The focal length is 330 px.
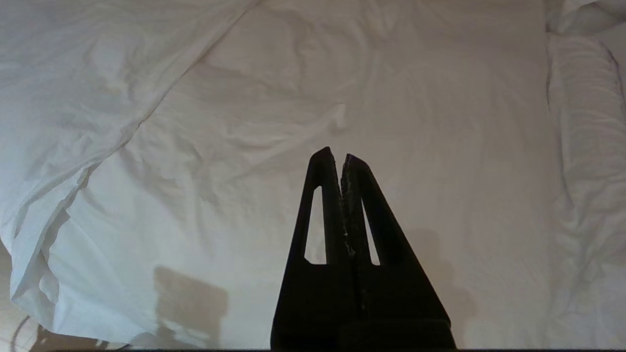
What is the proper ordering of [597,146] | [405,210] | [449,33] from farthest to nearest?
[449,33] > [597,146] > [405,210]

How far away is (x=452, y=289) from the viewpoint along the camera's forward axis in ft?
1.48

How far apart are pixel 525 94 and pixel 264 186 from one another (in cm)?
54.6

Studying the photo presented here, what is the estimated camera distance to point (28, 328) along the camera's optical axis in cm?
93.6

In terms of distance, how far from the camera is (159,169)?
22.91 inches

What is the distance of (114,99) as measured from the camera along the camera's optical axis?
0.65m

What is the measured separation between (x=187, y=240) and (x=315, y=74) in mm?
450

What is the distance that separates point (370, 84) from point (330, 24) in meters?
0.26

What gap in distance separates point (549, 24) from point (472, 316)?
87.1cm

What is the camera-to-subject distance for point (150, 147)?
605 mm

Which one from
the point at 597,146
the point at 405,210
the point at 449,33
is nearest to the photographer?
the point at 405,210

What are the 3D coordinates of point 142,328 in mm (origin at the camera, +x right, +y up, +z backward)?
(-313, -280, -597)

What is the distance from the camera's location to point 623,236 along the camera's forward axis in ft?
1.63

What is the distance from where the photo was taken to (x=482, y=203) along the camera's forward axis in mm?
508

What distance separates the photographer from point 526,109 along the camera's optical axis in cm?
62.1

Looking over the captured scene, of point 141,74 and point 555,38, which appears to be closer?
point 141,74

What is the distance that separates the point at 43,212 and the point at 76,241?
0.224 ft

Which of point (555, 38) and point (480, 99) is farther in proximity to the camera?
point (555, 38)

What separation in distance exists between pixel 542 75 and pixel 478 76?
190 millimetres

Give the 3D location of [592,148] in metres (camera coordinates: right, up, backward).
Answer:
(0.538, 0.053, -0.621)

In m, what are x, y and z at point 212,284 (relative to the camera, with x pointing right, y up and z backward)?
(-0.162, -0.175, -0.526)

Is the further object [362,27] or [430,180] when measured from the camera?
[362,27]

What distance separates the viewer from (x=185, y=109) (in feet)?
2.15
